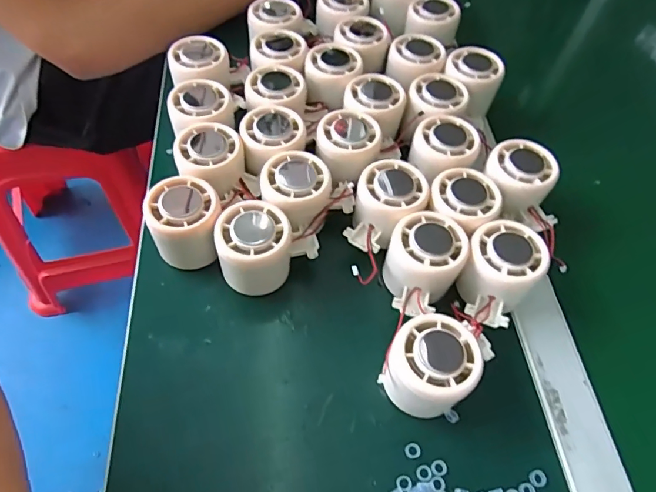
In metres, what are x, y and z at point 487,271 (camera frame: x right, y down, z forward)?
(0.114, 0.018, 0.339)

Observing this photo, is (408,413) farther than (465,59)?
No

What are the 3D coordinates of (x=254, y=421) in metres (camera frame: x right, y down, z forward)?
(-0.051, 0.120, 0.314)

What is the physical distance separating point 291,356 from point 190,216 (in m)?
0.126

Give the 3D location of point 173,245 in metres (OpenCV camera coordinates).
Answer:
(-0.118, 0.000, 0.352)

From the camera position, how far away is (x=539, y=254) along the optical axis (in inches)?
13.52

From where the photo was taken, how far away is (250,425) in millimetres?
312

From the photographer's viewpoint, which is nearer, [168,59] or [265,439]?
[265,439]

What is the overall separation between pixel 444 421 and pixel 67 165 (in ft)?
2.543

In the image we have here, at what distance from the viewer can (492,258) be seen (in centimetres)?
34.0

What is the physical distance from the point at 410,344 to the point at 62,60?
469mm

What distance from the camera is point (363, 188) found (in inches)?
14.55

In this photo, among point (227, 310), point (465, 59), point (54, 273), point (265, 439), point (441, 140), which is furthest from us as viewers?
point (54, 273)

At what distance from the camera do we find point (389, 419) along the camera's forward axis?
0.320 m

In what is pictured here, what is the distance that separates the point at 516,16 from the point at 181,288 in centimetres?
142.1

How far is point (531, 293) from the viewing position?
0.382 m

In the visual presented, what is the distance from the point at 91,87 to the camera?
0.627 m

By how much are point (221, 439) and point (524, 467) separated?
7.91 inches

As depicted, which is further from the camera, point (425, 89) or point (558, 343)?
point (425, 89)

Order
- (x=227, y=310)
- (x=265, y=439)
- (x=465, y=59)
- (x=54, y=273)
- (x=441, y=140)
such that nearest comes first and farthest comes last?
(x=265, y=439), (x=227, y=310), (x=441, y=140), (x=465, y=59), (x=54, y=273)

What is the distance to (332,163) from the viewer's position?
1.295 ft

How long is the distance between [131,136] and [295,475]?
59.3 cm

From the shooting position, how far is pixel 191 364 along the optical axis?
0.332 metres
